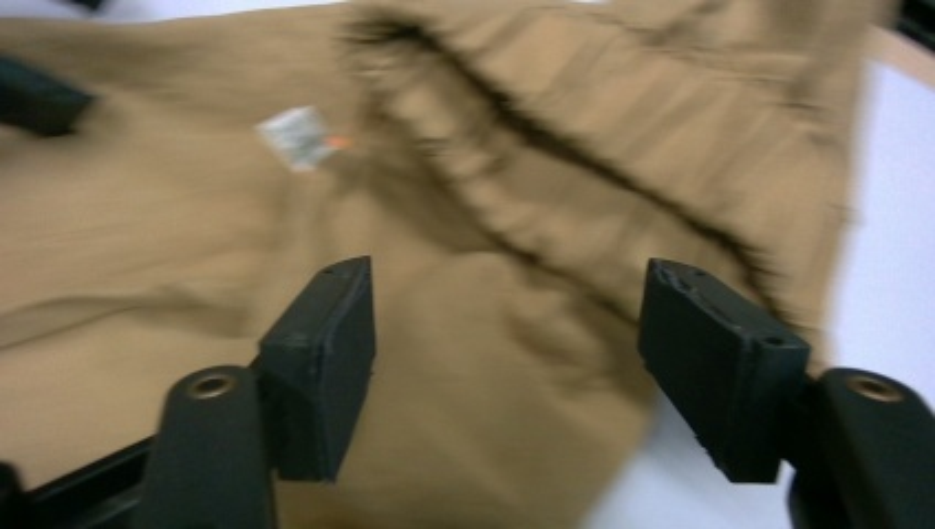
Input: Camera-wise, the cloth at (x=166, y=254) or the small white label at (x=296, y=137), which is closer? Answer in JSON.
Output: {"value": "cloth"}
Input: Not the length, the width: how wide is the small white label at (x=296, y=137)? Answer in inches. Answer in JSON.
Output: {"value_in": 0.8}
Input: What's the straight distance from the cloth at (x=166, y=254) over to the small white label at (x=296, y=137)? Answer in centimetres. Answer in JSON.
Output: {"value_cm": 6.1}
